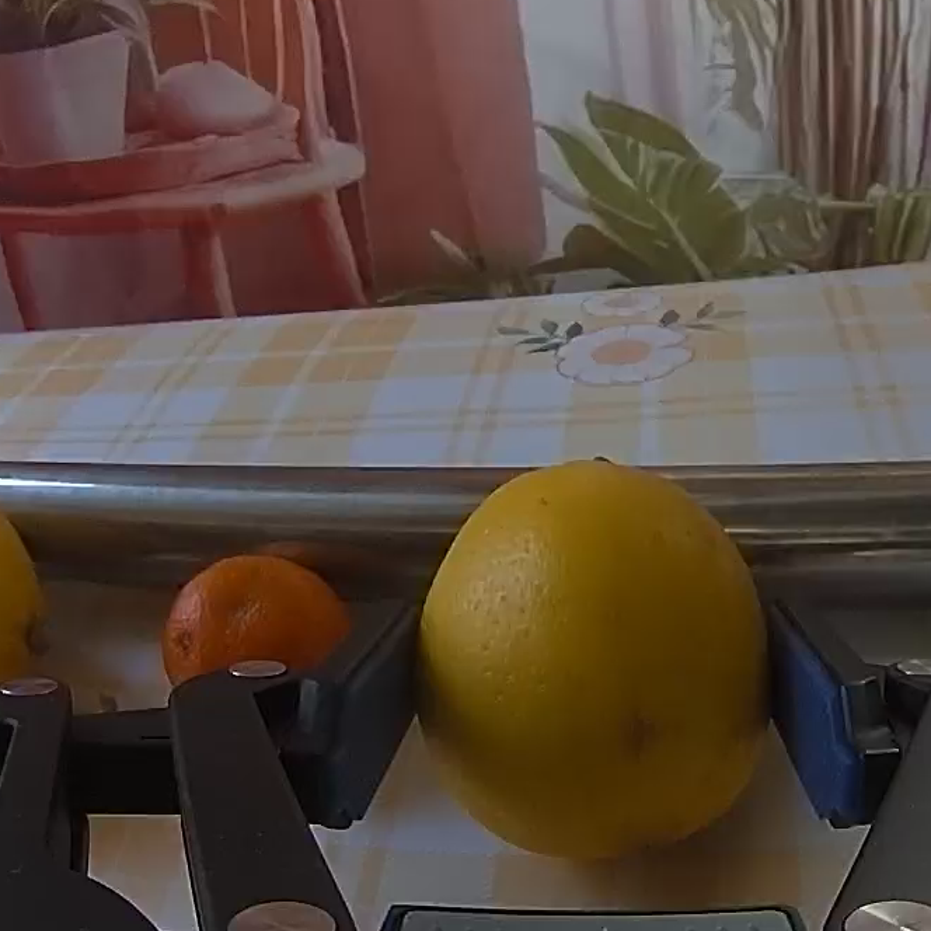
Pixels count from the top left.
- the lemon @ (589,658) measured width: 0.042 meters.
